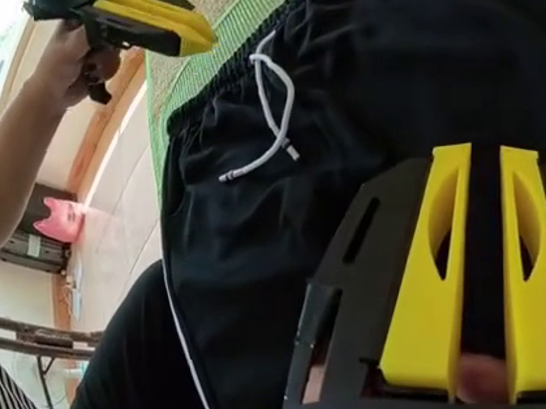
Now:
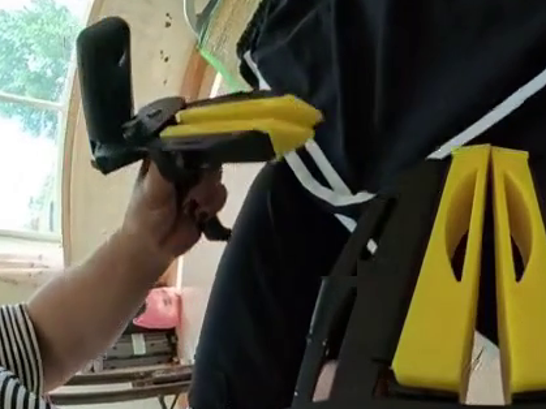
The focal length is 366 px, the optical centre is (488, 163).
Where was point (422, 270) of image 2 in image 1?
moved
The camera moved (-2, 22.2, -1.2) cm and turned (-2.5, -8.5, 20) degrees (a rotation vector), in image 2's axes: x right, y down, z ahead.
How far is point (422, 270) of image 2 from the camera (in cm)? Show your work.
Same point in image 1: it moved, so can't triangulate
Depth ≈ 7.7 cm
